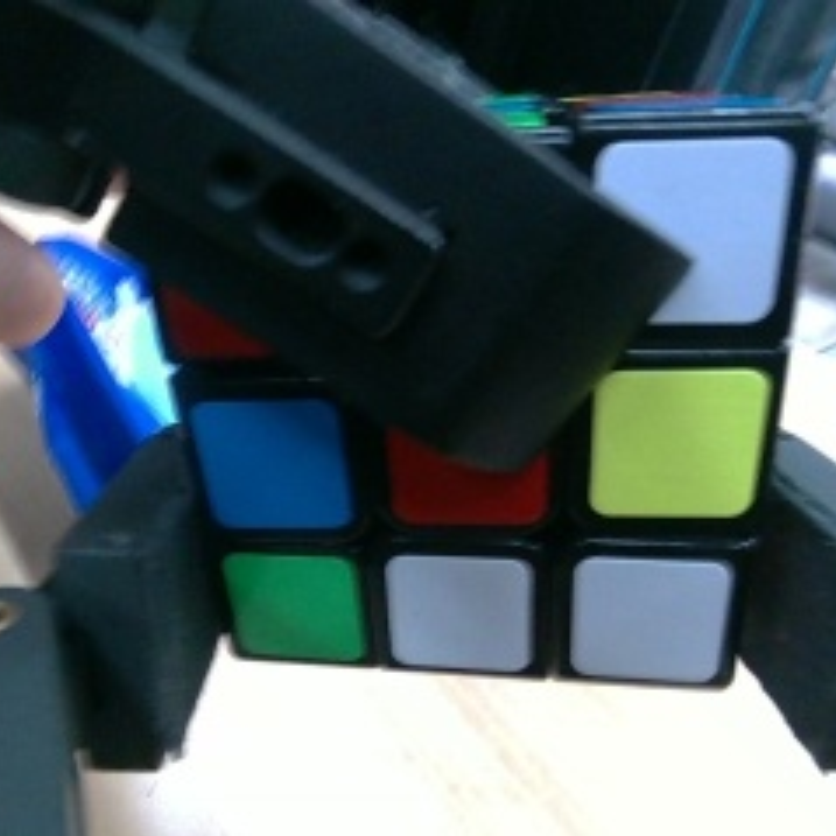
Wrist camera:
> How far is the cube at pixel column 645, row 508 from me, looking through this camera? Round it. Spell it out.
eight centimetres
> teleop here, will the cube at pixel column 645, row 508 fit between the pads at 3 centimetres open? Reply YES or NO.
YES
